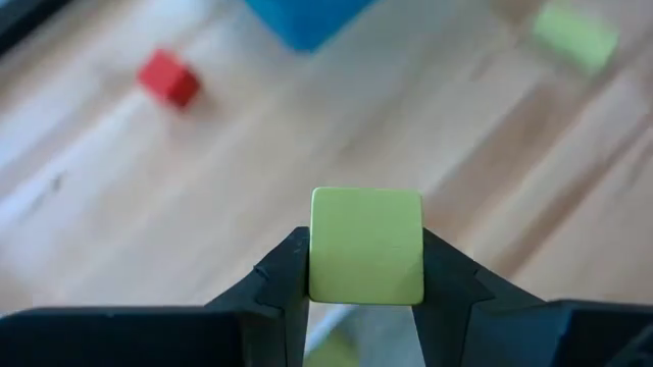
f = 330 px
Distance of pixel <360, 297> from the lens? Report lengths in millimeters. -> 85 mm.
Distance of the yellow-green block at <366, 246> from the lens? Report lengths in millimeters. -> 88 mm.
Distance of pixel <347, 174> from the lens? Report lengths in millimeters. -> 253 mm.
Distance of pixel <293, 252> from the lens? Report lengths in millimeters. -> 84 mm.
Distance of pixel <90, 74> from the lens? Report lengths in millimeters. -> 263 mm.
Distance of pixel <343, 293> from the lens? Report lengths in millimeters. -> 86 mm.
